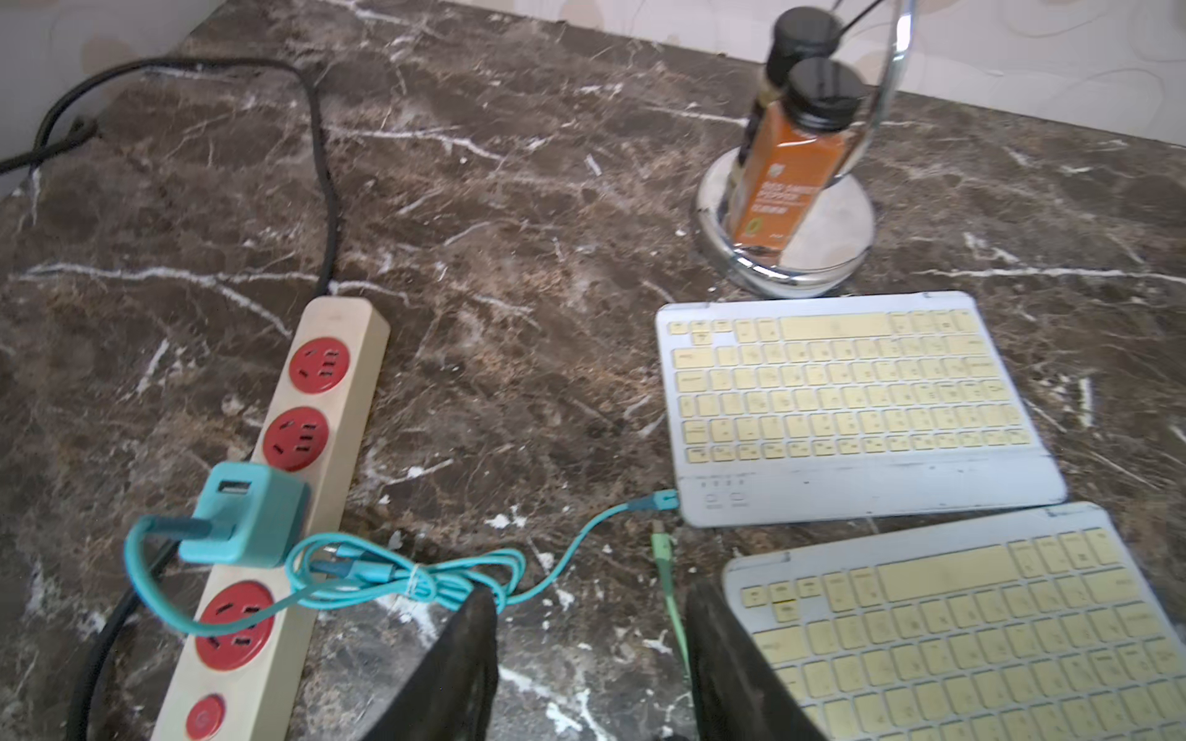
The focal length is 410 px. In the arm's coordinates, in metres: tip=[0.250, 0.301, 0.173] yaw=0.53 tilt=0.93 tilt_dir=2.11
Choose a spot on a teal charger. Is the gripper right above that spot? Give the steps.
Teal charger: at (253, 500)
Going straight down, the gripper lands at: (595, 595)
Gap right in the picture ≈ -0.152 m
Gap up in the picture ≈ 0.033 m
Picture right, in the arm's axes = (cos(yaw), sin(yaw)) = (cos(0.53), sin(0.53)) = (0.863, 0.506)
Picture up, in the arm's axes = (-sin(yaw), cos(yaw)) = (-0.506, 0.863)
Move = gap right × picture right + gap up × picture up = -0.152 × (0.863, 0.506) + 0.033 × (-0.506, 0.863) = (-0.148, -0.048) m
Target = tip + move = (0.250, 0.301) + (-0.148, -0.048) = (0.102, 0.253) m
Length of the move = √((-0.148)² + (-0.048)²) = 0.156 m
Lined up (within 0.02 m)? 0.156 ≥ 0.02, so no
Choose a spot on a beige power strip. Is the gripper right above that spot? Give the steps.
Beige power strip: at (224, 706)
Going straight down, the gripper lands at: (595, 595)
Gap right in the picture ≈ -0.174 m
Gap up in the picture ≈ -0.045 m
Picture right, in the arm's axes = (cos(yaw), sin(yaw)) = (cos(0.53), sin(0.53)) = (0.863, 0.506)
Picture up, in the arm's axes = (-sin(yaw), cos(yaw)) = (-0.506, 0.863)
Move = gap right × picture right + gap up × picture up = -0.174 × (0.863, 0.506) + (-0.045) × (-0.506, 0.863) = (-0.127, -0.127) m
Target = tip + move = (0.250, 0.301) + (-0.127, -0.127) = (0.123, 0.174) m
Length of the move = √((-0.127)² + (-0.127)²) = 0.180 m
Lined up (within 0.02 m)? 0.180 ≥ 0.02, so no
